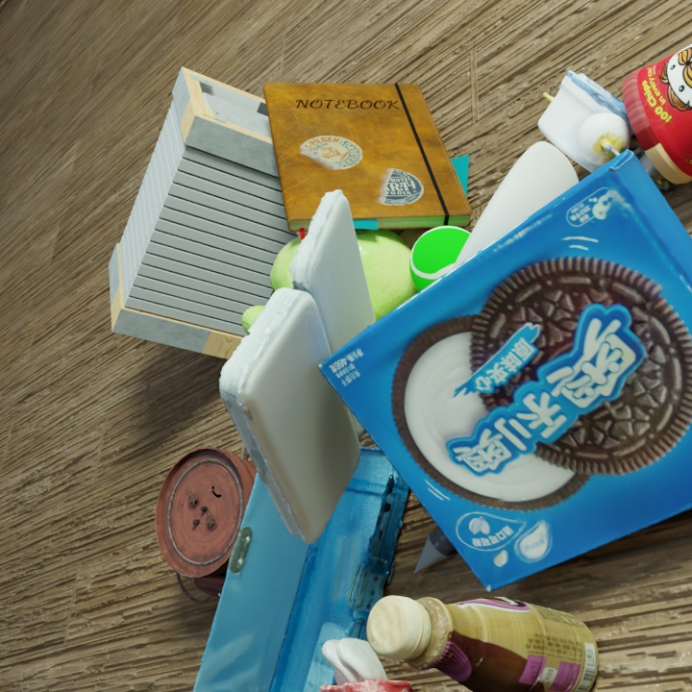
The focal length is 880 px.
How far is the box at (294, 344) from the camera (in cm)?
63.4
